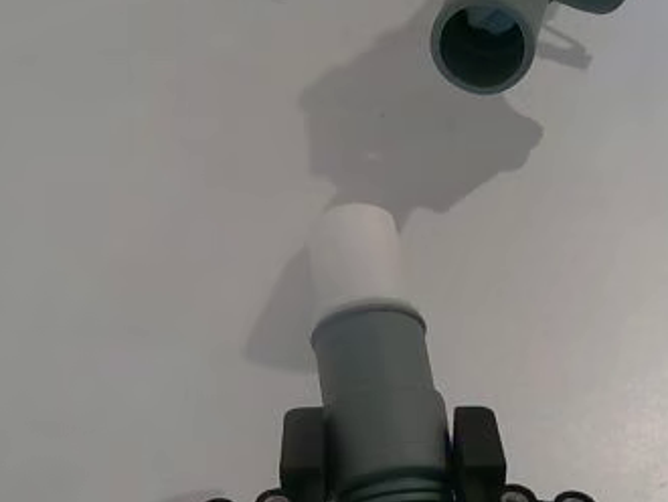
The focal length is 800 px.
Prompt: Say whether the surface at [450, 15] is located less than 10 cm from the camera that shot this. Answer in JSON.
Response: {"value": false}

